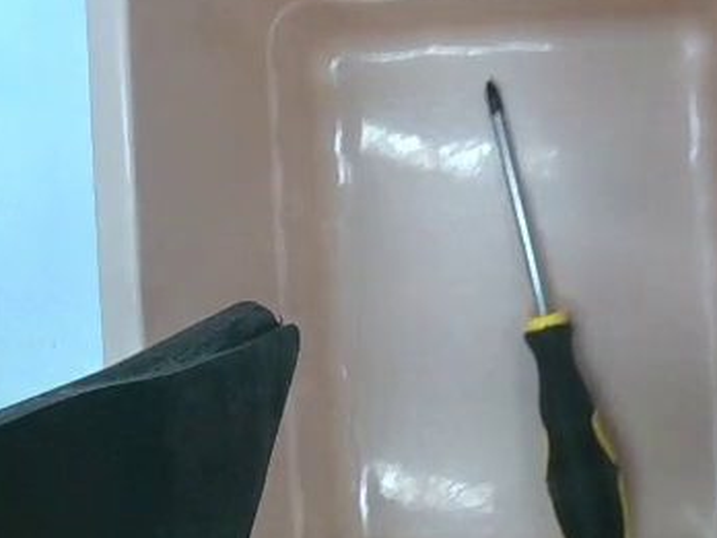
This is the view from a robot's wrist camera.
Q: Need to know the nearer one: the bin at (114,137) or point (312,522). Answer in a sentence.
A: The bin at (114,137) is the nearer one.
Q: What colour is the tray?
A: The tray is a pale pinkish beige.
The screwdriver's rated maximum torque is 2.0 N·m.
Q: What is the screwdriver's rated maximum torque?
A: 2.0 N·m
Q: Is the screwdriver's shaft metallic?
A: Yes, the screwdriver's shaft looks metallic.
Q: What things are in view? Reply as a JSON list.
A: ["screwdriver", "tray", "gripper finger"]
